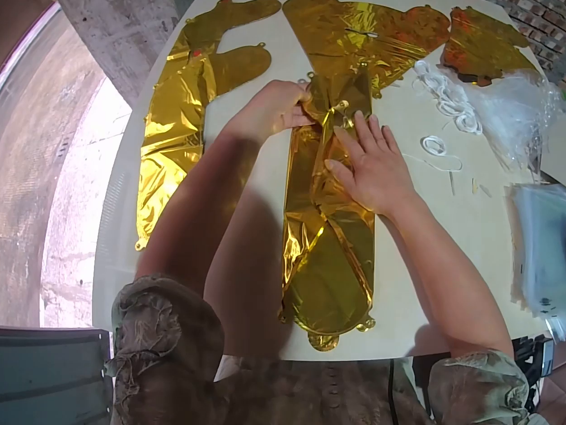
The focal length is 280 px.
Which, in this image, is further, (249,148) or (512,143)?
(512,143)

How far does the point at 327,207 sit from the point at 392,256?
0.11m

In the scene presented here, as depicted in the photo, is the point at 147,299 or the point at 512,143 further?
the point at 512,143

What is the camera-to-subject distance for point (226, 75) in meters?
0.47

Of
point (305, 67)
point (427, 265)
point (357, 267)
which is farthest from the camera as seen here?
point (305, 67)

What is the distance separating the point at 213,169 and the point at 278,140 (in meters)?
0.15

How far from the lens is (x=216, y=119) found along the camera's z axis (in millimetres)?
449

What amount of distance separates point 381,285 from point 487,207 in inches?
8.72

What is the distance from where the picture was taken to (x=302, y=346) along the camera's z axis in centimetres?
32.7

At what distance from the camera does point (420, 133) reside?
1.305ft

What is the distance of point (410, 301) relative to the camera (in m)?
0.33

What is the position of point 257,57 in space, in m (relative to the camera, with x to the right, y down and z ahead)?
(-0.062, -0.301, 0.484)

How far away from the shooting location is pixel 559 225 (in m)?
0.30

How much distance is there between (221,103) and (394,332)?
454mm

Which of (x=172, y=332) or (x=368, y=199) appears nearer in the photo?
(x=172, y=332)

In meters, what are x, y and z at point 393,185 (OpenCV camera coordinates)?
(0.140, -0.036, 0.335)

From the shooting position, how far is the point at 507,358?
0.661ft

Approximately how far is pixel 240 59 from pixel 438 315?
0.55 metres

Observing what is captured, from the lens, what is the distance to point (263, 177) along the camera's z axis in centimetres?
40.2

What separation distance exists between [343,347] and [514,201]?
0.35 meters

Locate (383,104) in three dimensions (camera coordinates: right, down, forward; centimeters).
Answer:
(16.2, -18.5, 42.0)

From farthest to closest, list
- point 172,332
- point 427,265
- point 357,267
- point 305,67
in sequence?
point 305,67
point 357,267
point 427,265
point 172,332

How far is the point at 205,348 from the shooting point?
0.25 metres
